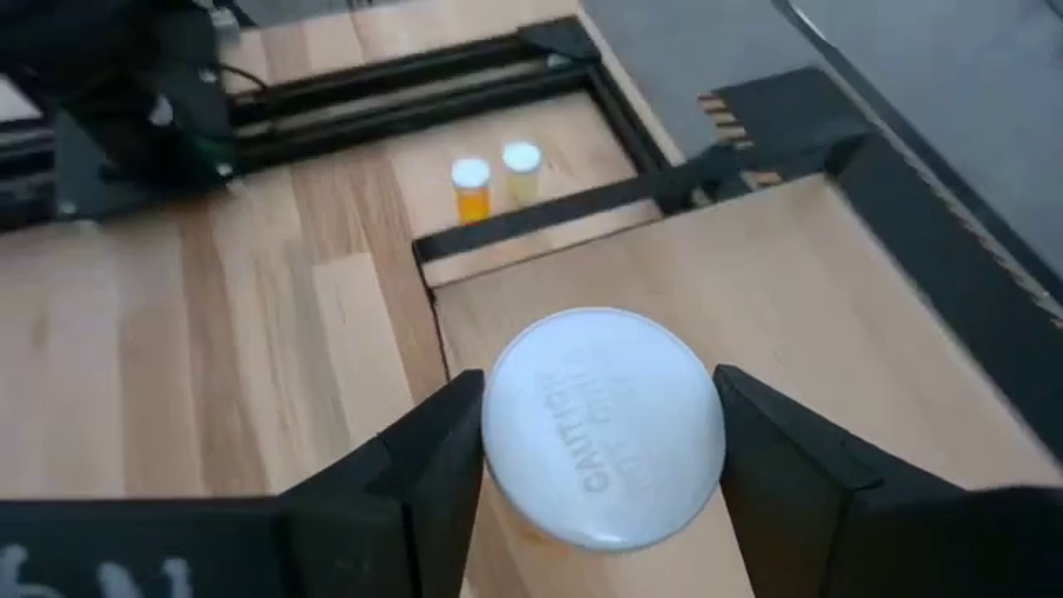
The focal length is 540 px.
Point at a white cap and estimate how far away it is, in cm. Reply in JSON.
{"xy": [603, 412], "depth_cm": 9.8}
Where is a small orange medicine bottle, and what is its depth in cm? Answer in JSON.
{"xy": [470, 173], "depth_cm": 36.8}
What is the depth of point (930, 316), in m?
0.227
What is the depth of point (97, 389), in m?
0.346
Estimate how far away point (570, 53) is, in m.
0.472
